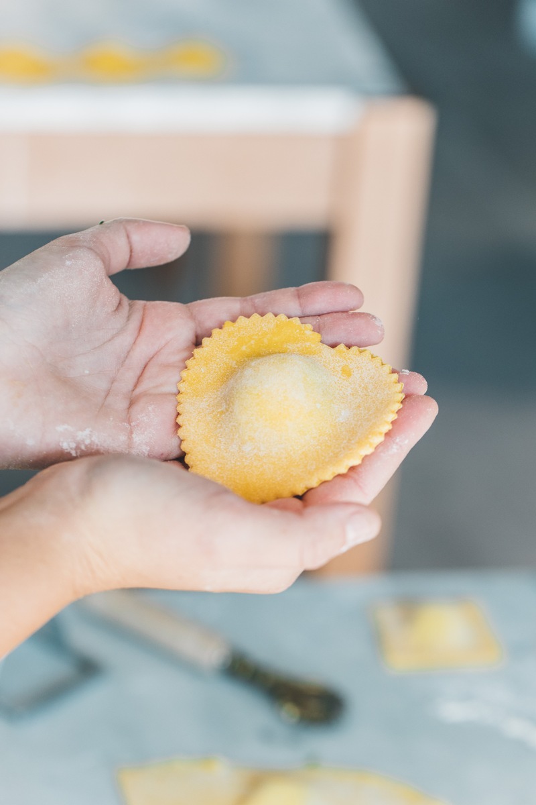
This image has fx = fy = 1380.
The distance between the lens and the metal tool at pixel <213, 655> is 754 millimetres.
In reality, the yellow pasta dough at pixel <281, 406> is 82 millimetres wide.
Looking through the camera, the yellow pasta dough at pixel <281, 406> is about 623 millimetres away.
